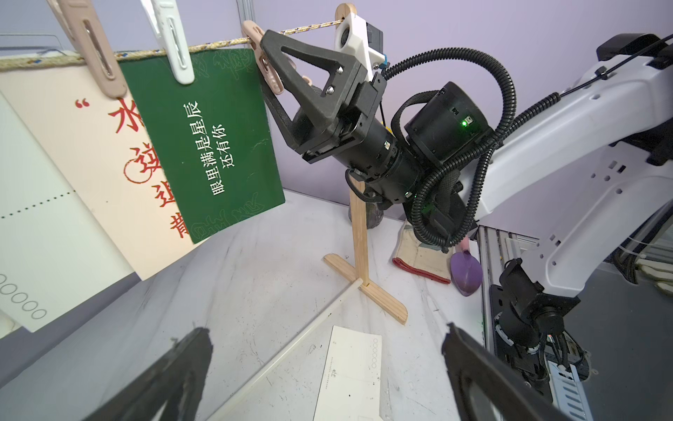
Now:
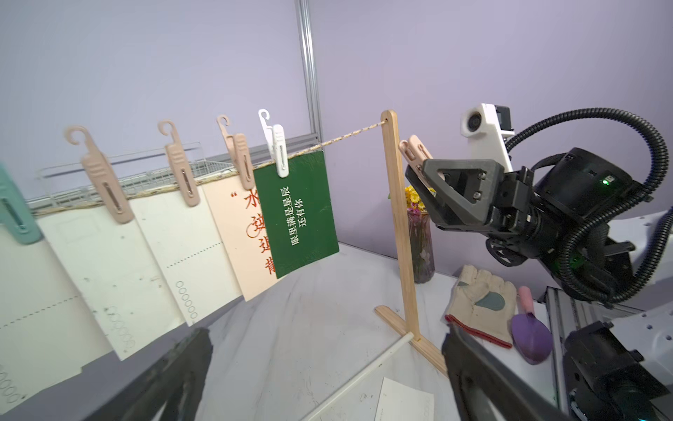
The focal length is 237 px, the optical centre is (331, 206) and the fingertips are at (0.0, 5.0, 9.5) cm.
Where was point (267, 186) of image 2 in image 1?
[156, 96]
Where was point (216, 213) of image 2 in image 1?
[45, 136]
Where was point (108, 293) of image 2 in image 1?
out of view
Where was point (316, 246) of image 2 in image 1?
[252, 195]
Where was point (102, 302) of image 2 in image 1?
out of view
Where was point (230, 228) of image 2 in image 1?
[87, 167]
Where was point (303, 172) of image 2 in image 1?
[222, 80]
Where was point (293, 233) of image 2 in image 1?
[213, 176]
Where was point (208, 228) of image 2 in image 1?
[31, 164]
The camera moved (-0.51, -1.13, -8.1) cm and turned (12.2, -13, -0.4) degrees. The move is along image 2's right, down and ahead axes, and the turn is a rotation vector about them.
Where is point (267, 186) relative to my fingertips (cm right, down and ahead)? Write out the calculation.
In image 1: (156, 96)
Lens distortion: small
With the camera's turn undone = (156, 96) rotated by (-12.2, 13, 0.4) degrees = (237, 161)
Disparity in x = 237 - 267 = -30 px
Pixels from centre = 237 - 331 = -94 px
Depth = (focal length * move right - pixels from centre * move ahead) / disparity = (237 * (-0.51) - (-94) * (-8.1)) / (-30) = (-120.87 - 761.4) / (-30) = -882.27 / (-30) = 29.4 cm
Right of the camera = (x - centre x) * depth / focal length = (267 - 331) * 29.4 / 237 = -7.9 cm
Down from the camera = (y - centre y) * depth / focal length = (186 - 206) * 29.4 / 237 = -2.5 cm
Offset = (right, down, depth) - fingertips = (-7.9, -2.5, 29.4) - (0.0, 5.0, 9.5) = (-7.9, -7.5, 19.9) cm
Between the fingers? no
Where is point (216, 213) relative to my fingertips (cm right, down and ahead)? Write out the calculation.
In image 1: (45, 136)
Lens distortion: small
With the camera's turn undone = (45, 136) rotated by (-12.2, 13, 0.4) degrees = (157, 195)
Disparity in x = 157 - 216 = -59 px
Pixels from centre = 157 - 331 = -174 px
Depth = (focal length * move right - pixels from centre * move ahead) / disparity = (237 * (-0.51) - (-174) * (-8.1)) / (-59) = (-120.87 - 1409.4) / (-59) = -1530.27 / (-59) = 25.9 cm
Right of the camera = (x - centre x) * depth / focal length = (216 - 331) * 25.9 / 237 = -12.6 cm
Down from the camera = (y - centre y) * depth / focal length = (213 - 206) * 25.9 / 237 = 0.8 cm
Offset = (right, down, depth) - fingertips = (-12.6, 0.8, 25.9) - (0.0, 5.0, 9.5) = (-12.6, -4.2, 16.4) cm
Between the fingers? no
